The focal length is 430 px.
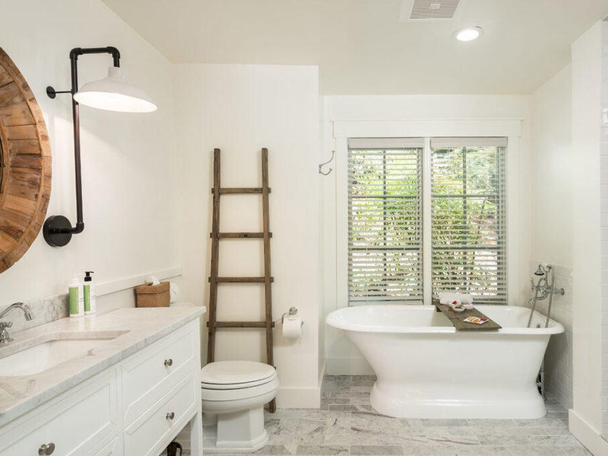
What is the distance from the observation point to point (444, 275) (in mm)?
3970

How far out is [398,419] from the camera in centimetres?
305

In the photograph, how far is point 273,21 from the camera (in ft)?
8.31

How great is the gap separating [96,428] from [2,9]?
158 cm

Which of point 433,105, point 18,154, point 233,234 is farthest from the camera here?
point 433,105

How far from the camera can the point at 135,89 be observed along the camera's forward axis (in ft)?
6.03

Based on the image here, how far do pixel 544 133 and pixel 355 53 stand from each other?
1.82 metres

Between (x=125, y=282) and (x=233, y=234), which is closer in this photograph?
(x=125, y=282)

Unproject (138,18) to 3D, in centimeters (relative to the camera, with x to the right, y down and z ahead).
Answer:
(-95, -120, 250)

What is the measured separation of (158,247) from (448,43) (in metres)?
2.34

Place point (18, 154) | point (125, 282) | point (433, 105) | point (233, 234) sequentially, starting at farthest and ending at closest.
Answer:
1. point (433, 105)
2. point (233, 234)
3. point (125, 282)
4. point (18, 154)

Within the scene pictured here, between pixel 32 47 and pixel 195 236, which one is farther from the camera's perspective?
pixel 195 236

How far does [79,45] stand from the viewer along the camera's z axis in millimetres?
2151

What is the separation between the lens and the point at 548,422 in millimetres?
2967

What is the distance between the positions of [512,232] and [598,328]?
1536mm

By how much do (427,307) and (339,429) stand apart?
1.38m

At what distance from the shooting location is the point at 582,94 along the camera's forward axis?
2.65m

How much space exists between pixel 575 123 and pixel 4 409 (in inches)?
125

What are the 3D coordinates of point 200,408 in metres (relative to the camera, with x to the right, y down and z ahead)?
(-0.51, 0.89, 2.14)

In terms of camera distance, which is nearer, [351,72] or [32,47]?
[32,47]

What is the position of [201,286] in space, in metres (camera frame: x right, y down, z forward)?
(-0.77, 0.44, 3.29)

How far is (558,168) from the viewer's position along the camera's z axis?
11.0 feet

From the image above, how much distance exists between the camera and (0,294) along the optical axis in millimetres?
1663
